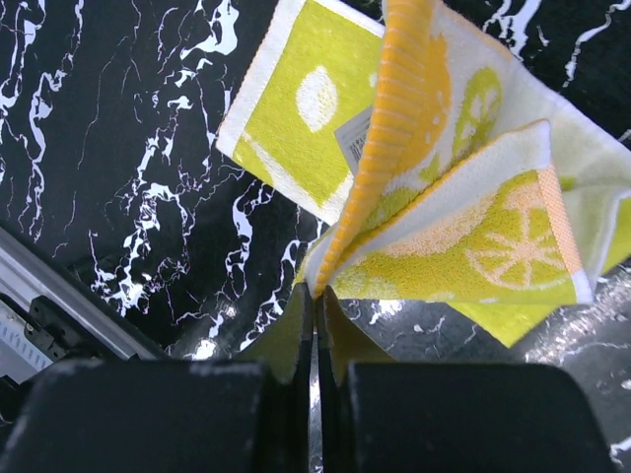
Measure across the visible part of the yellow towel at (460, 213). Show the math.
True size: about 23.5 cm
Edge pixels: (260, 50), (571, 303)
Size in pixels = sqrt((571 - 260)^2 + (303 - 50)^2) = 401 px
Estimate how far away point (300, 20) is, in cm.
23.8
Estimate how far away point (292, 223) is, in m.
0.295
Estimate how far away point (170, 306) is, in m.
0.366
